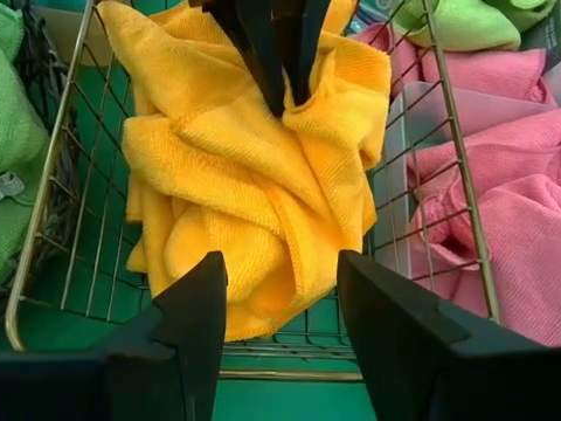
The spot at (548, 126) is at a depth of 31.2 cm.
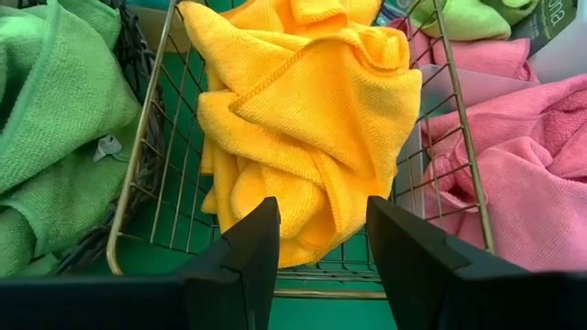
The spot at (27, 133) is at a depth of 16.9 cm.
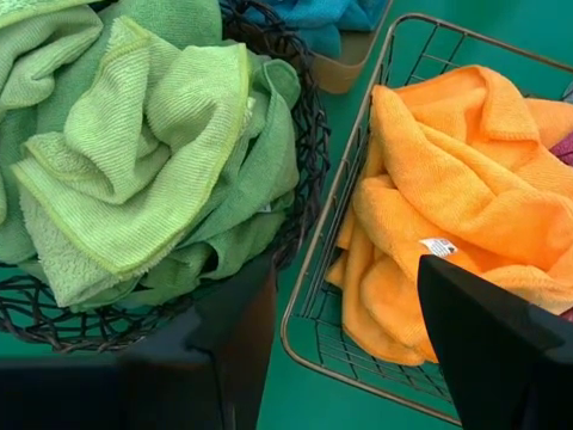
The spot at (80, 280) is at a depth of 25.0 cm.
